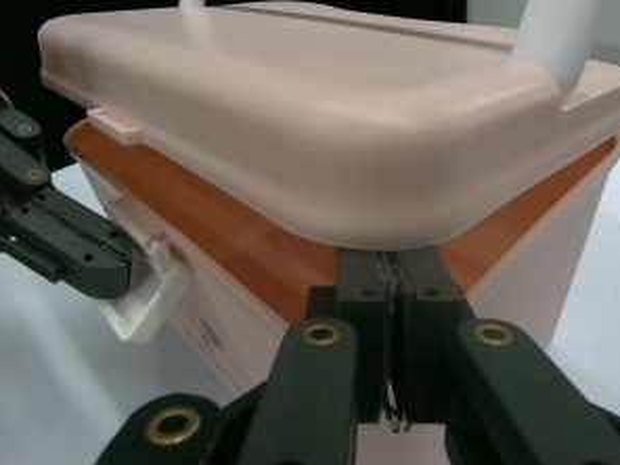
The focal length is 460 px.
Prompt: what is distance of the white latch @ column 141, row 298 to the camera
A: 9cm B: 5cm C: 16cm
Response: C

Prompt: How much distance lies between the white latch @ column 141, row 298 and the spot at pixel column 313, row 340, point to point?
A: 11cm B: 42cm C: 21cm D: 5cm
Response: A

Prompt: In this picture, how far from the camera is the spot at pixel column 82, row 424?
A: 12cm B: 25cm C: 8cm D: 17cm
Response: B

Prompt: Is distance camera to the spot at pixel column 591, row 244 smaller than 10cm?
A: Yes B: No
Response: B

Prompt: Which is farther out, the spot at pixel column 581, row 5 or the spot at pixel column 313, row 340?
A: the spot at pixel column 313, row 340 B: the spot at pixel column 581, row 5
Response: B

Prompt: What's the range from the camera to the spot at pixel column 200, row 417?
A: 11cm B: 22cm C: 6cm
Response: C

